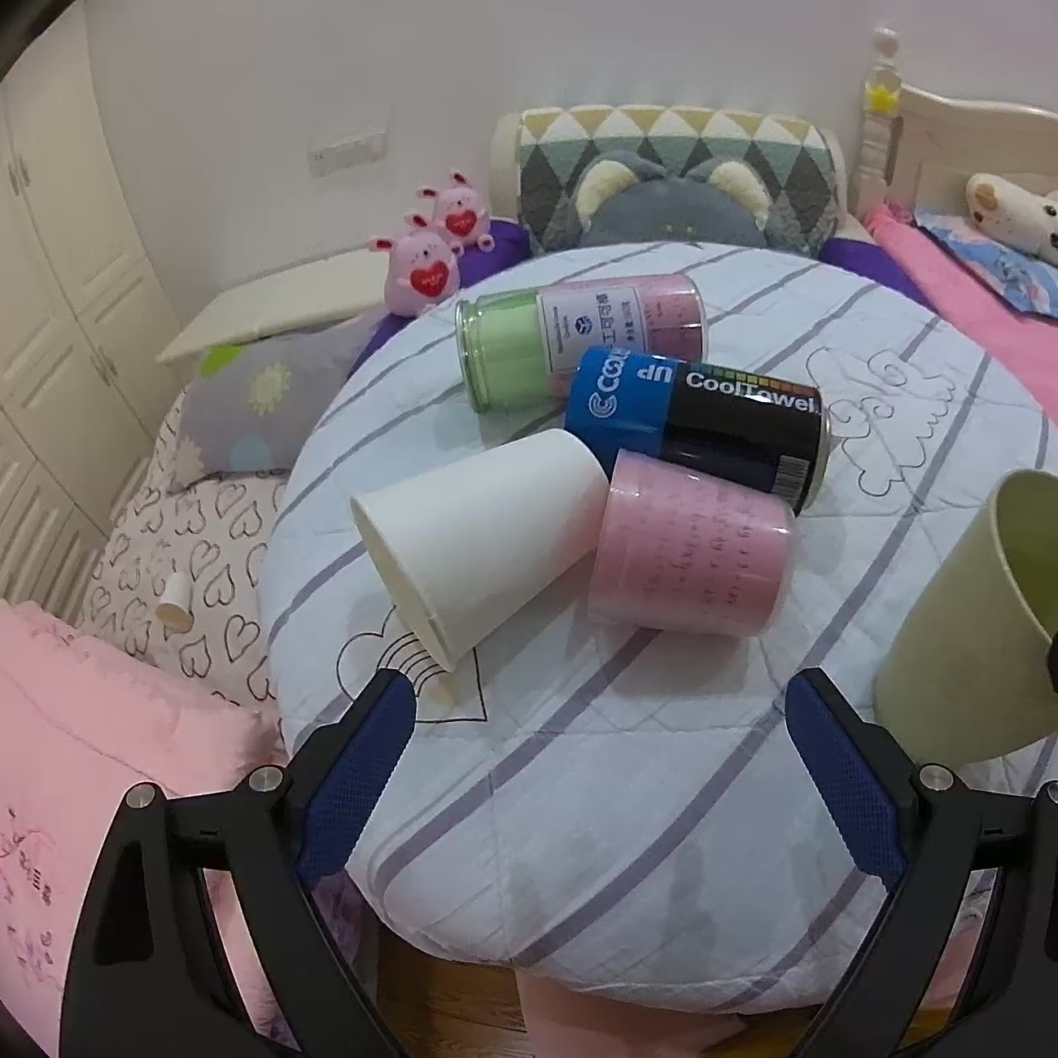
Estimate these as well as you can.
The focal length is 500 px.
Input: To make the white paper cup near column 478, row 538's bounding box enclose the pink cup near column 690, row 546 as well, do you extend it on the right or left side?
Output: right
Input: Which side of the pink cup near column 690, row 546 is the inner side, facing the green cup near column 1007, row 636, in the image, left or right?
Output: right
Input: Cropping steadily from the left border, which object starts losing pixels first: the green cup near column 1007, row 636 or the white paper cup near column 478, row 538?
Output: the white paper cup
